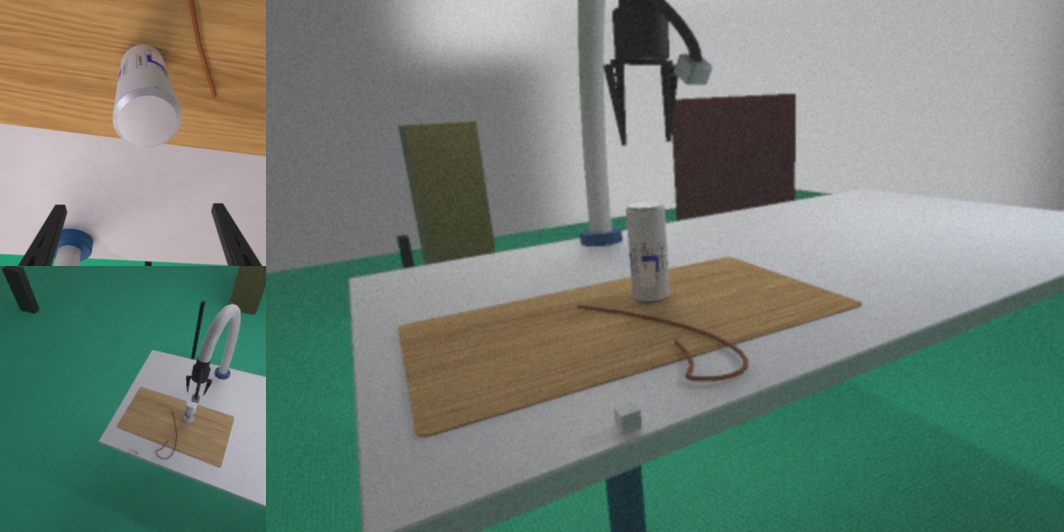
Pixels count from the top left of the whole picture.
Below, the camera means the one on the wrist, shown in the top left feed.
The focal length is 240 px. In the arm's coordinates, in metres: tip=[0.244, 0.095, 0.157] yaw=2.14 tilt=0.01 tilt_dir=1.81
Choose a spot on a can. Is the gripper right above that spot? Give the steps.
Can: at (145, 99)
Spot straight below the gripper: (137, 119)
Offset right in the image ≈ 0.005 m
Offset up in the image ≈ 0.016 m
Image right, in the arm's axes = (cos(yaw), sin(yaw)) = (cos(2.14), sin(2.14)) = (-0.539, 0.842)
Image up, in the arm's axes = (-sin(yaw), cos(yaw)) = (-0.842, -0.539)
Move = offset right × image right + offset up × image up = 0.005 × (-0.539, 0.842) + 0.016 × (-0.842, -0.539) = (-0.016, -0.004) m
Target = tip + move = (0.244, 0.095) + (-0.016, -0.004) = (0.228, 0.091) m
Length of the move = √((-0.016)² + (-0.004)²) = 0.016 m
Lined up (within 0.02 m)? 0.016 < 0.02, so yes
